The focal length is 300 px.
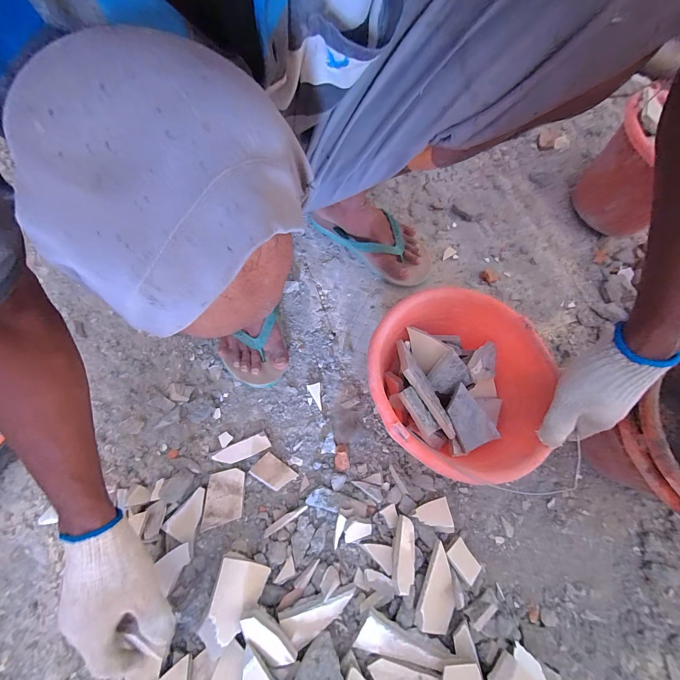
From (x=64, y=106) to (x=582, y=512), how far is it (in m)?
0.708

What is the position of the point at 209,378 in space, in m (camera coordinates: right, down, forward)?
(-0.227, 0.067, 0.528)

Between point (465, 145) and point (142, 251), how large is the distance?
0.319 metres

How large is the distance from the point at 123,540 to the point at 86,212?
37.5 centimetres

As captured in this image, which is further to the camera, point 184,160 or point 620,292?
point 620,292

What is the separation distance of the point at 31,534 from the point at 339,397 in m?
0.495

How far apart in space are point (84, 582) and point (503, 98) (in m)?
0.588

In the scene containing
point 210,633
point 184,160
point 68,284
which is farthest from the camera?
point 68,284

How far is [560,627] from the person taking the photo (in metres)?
0.438

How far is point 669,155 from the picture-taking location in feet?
0.784

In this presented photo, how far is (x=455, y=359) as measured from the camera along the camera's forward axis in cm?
41.5

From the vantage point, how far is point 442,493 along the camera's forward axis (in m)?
0.490

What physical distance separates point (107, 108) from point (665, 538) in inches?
31.33

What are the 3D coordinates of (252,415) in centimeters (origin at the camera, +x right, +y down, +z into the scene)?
(-14.9, 13.0, 51.9)

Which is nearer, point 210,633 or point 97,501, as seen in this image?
point 97,501

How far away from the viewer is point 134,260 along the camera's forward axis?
11.0 centimetres

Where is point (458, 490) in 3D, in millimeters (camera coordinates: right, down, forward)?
(192, 244, 492)

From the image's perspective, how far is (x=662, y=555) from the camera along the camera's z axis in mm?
466

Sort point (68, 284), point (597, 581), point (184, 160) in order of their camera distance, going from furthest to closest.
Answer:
point (68, 284), point (597, 581), point (184, 160)

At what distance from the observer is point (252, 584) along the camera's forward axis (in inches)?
16.69

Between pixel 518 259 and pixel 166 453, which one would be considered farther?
pixel 518 259

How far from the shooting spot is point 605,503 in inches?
19.31

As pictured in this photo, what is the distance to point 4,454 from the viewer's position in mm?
455
